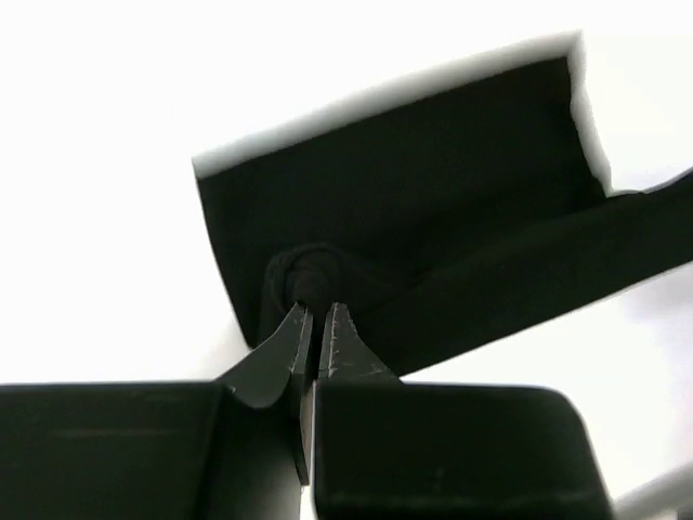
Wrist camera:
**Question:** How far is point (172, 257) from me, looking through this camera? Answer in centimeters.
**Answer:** 28.2 cm.

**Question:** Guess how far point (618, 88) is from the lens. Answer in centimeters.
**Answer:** 36.1 cm.

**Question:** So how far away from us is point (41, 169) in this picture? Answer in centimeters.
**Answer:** 25.8 cm.

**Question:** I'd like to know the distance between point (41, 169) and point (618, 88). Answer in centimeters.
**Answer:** 44.5 cm.

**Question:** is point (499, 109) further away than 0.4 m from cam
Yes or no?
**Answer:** No.

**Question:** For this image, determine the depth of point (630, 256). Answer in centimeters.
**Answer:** 22.5 cm.

